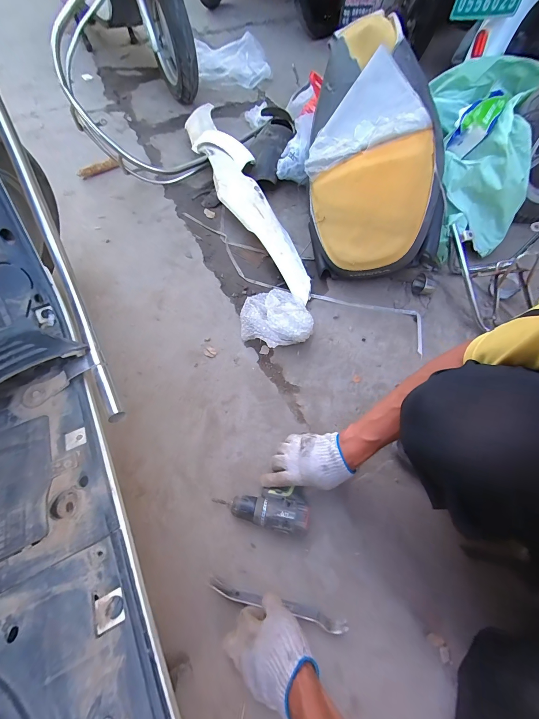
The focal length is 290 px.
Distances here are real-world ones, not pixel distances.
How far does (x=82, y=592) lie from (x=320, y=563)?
406 mm

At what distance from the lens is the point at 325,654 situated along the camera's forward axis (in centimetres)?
44.9

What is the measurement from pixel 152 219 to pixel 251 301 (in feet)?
1.538

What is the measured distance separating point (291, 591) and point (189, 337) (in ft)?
1.810

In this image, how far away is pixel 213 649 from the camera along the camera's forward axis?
0.460m

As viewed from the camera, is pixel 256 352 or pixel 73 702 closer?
pixel 73 702

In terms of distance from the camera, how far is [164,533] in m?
0.520

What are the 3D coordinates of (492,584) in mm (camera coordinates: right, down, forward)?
(380, 383, 499)

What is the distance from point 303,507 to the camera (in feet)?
1.672

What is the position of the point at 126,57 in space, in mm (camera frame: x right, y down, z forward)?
(-668, -1416, 1321)

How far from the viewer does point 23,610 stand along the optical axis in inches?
9.01

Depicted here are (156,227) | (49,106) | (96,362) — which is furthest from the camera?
(49,106)

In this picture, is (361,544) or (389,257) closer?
(361,544)

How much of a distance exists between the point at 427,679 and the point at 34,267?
0.830m

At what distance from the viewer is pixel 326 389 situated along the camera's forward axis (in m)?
0.666

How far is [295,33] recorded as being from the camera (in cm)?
128.5

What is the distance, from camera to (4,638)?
0.221m

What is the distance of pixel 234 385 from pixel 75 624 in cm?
47.0

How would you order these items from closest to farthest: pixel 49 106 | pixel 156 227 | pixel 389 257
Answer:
pixel 389 257
pixel 156 227
pixel 49 106

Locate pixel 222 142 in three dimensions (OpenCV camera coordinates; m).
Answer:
(-0.145, -0.675, 0.883)

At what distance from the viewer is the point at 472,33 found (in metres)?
1.208

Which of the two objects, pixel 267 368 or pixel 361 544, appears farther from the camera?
pixel 267 368

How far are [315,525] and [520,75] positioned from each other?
4.362 feet
